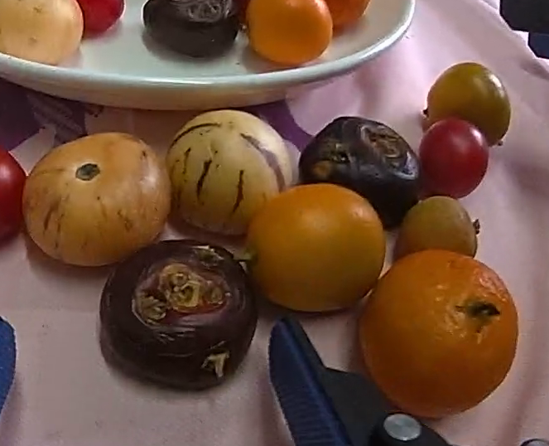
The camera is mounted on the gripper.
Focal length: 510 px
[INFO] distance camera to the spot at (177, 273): 0.13 m
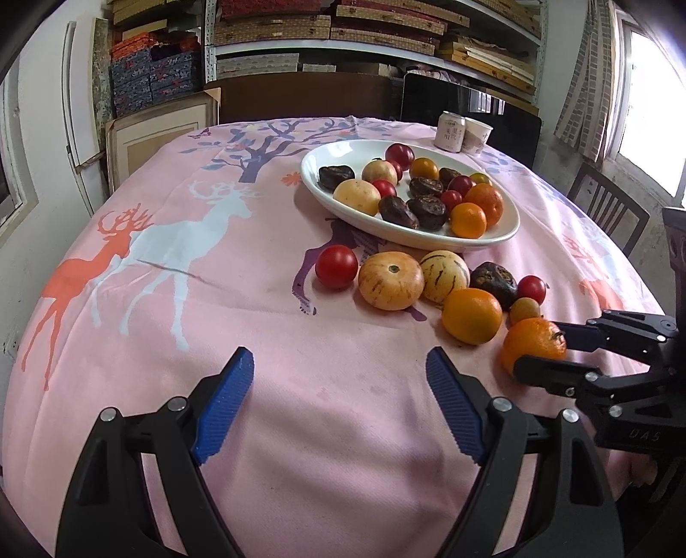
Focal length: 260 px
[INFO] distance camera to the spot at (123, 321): 0.13 m
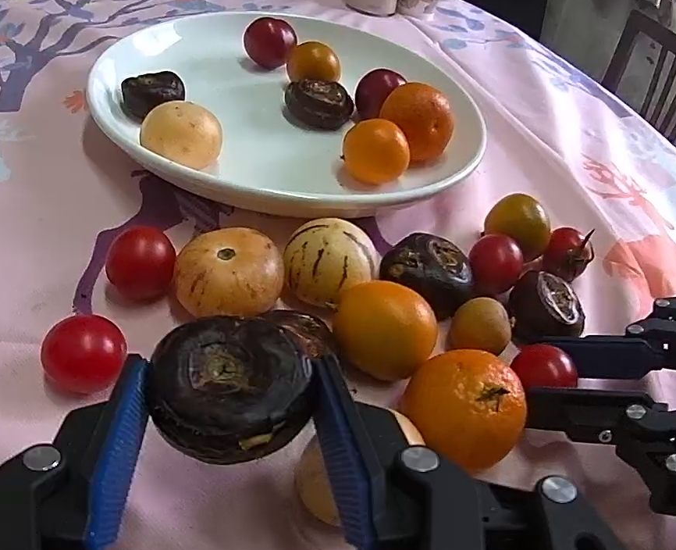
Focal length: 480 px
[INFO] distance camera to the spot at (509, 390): 0.15 m
